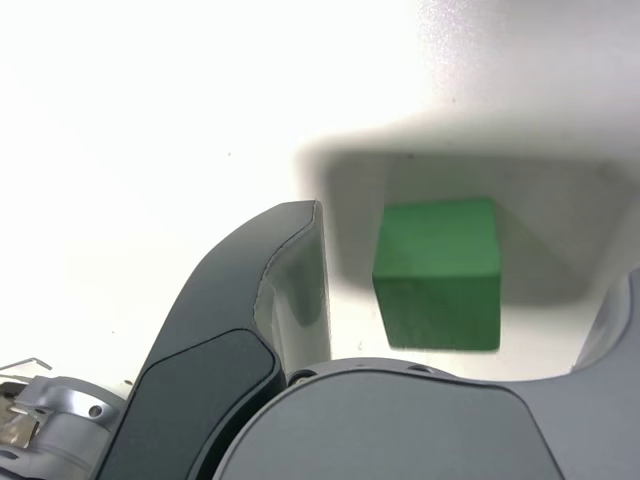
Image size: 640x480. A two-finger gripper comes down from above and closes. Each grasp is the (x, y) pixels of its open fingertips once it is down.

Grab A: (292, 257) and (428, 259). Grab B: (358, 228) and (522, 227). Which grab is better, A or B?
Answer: B

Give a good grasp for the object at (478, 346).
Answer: [[361, 259], [527, 253]]

